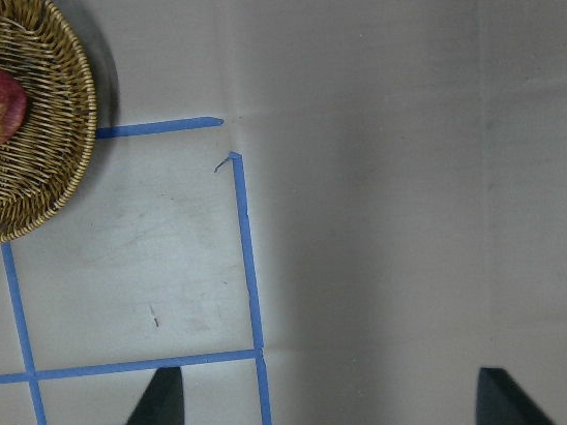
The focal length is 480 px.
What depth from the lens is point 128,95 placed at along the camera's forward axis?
1.470 ft

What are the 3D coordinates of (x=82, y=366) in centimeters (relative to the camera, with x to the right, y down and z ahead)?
(-20.7, 15.9, 49.3)

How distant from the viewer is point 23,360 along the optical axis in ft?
1.613

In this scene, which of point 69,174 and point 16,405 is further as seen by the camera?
point 16,405

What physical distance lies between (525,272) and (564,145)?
13.0 centimetres

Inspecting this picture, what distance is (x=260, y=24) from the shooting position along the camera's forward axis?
1.438ft

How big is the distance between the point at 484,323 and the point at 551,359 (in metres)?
0.086

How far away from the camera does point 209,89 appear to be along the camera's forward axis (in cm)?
44.8

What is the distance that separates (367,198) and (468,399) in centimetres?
24.4

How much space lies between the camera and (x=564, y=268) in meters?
0.485

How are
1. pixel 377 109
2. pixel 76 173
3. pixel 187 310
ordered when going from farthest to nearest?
pixel 187 310 > pixel 377 109 > pixel 76 173

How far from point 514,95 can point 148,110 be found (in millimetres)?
342

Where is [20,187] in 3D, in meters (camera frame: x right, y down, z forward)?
(-0.248, -0.023, 0.455)

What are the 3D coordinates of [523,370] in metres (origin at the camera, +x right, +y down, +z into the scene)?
(0.252, 0.167, 0.503)

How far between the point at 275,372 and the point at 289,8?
35.4cm

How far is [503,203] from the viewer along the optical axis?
18.54 inches

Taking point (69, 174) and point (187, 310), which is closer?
point (69, 174)

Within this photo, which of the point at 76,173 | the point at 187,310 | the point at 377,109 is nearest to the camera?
the point at 76,173

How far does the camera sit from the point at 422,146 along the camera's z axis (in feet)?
1.507

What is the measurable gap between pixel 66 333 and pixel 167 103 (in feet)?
0.828

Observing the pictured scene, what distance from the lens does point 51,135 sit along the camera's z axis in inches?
17.80

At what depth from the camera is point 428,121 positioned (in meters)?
0.455

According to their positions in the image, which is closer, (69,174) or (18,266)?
(69,174)
